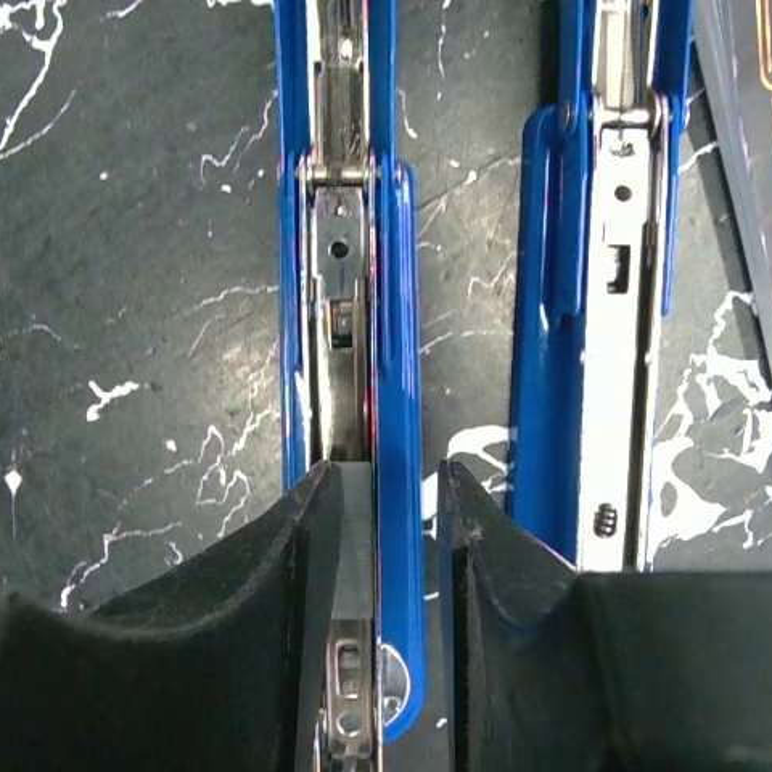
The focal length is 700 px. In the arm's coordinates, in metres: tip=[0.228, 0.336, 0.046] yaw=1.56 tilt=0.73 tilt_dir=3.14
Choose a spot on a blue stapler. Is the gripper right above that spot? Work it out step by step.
Blue stapler: pixel (599, 153)
Spot straight below the gripper: (386, 469)
Gap right in the image ≈ 0.044 m
Gap up in the image ≈ 0.066 m
Image right, in the arm's axes = (cos(yaw), sin(yaw)) = (cos(1.56), sin(1.56)) = (0.011, 1.000)
Image up, in the arm's axes = (-sin(yaw), cos(yaw)) = (-1.000, 0.011)
Move = gap right * image right + gap up * image up = 0.044 * (0.011, 1.000) + 0.066 * (-1.000, 0.011) = (-0.066, 0.045) m
Target = tip + move = (0.228, 0.336) + (-0.066, 0.045) = (0.162, 0.381) m
Distance to move = sqrt((-0.066)^2 + 0.045^2) = 0.080 m
Lined up (within 0.02 m)? 0.080 >= 0.02, so no
